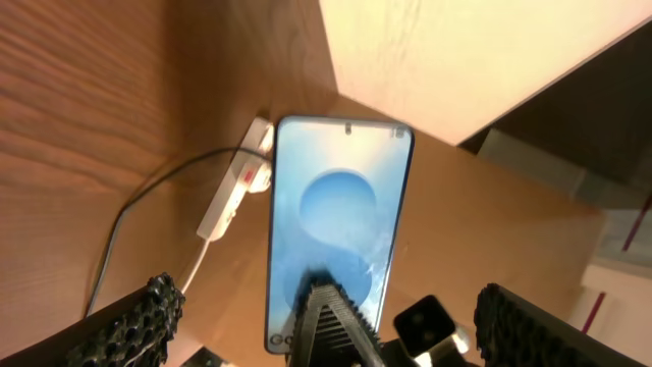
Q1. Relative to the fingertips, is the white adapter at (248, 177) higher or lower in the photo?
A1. higher

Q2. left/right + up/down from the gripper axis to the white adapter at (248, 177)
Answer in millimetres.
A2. 120 left, then 136 down

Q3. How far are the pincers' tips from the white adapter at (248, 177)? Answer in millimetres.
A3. 416

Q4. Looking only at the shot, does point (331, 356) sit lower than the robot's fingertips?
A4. yep

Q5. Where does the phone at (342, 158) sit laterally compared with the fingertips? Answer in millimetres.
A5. 8 right

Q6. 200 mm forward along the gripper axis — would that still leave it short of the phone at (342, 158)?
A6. nope

